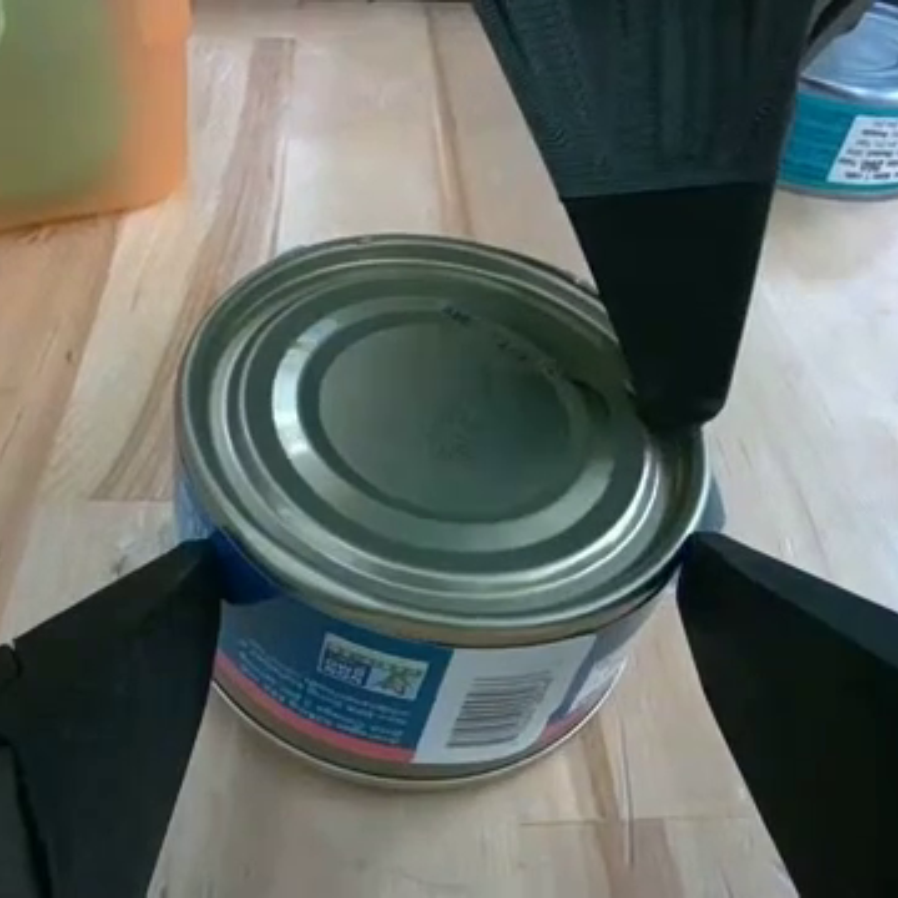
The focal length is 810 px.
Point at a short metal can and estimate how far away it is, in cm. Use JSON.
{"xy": [422, 427], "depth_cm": 11.5}
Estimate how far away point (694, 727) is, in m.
0.137
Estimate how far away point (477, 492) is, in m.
0.109
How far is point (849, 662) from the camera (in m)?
0.073
